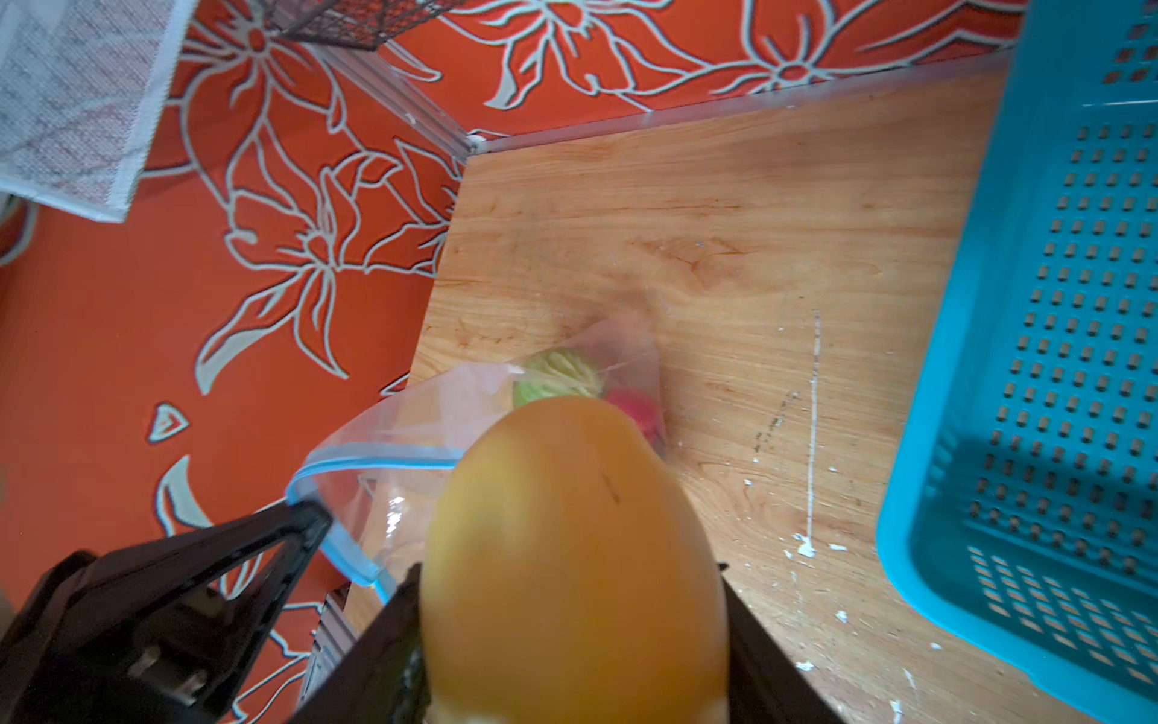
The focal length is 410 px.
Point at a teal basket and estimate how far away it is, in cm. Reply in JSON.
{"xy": [1019, 531], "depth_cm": 25.1}
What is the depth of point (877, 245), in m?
0.33
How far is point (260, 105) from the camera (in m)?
0.50
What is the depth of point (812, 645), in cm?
30.1
